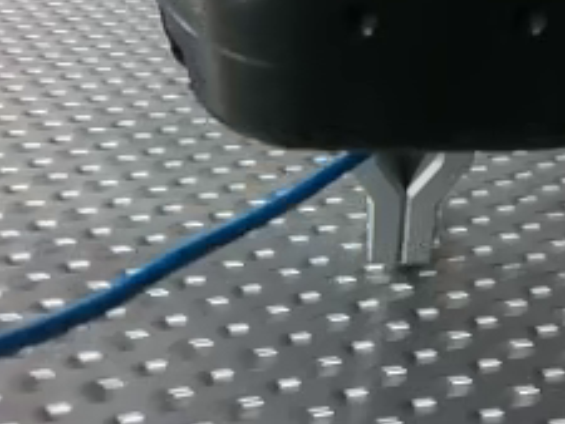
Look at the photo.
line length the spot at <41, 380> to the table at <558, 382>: 15 cm
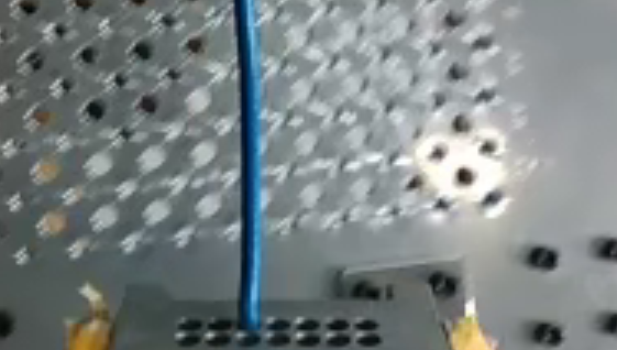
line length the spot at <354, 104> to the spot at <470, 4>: 6 cm
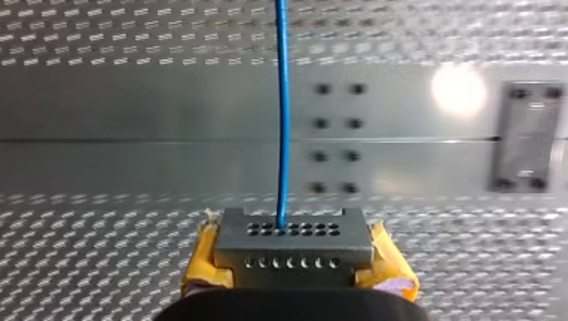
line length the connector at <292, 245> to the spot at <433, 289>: 37 cm
